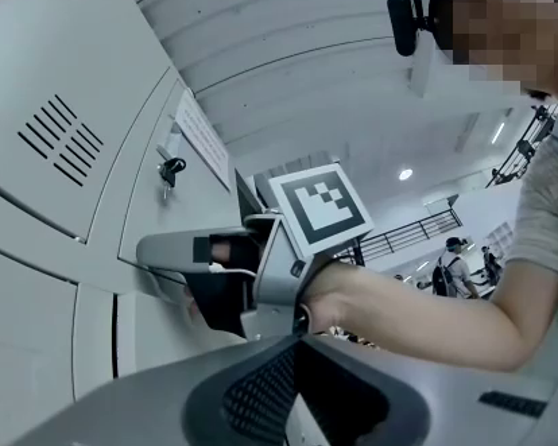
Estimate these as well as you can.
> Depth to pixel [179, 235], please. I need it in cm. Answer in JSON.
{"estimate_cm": 15}
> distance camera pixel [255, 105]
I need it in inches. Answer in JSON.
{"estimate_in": 57}
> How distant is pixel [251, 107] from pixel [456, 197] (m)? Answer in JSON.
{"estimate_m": 7.64}
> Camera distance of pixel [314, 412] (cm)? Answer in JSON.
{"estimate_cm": 8}
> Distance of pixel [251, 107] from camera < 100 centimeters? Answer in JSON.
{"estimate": false}
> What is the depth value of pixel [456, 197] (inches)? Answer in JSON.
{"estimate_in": 223}
